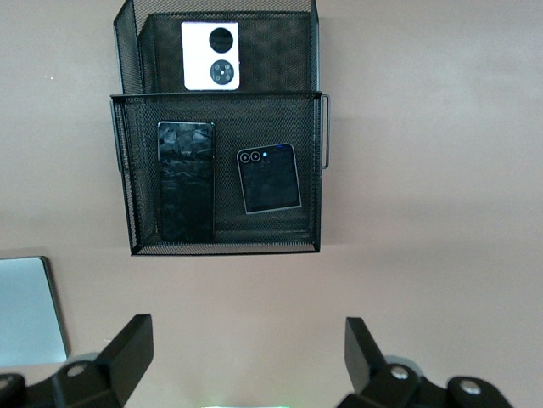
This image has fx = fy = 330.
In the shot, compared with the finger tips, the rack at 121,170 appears higher.
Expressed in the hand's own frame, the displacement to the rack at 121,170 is 17.5 cm left, 7.4 cm up and 25.4 cm forward.
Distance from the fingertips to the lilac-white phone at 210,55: 38.0 cm.
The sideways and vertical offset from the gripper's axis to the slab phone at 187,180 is 9.5 cm left and 6.1 cm up.
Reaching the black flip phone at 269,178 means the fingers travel 0.8 cm right, 6.3 cm up and 25.7 cm forward.
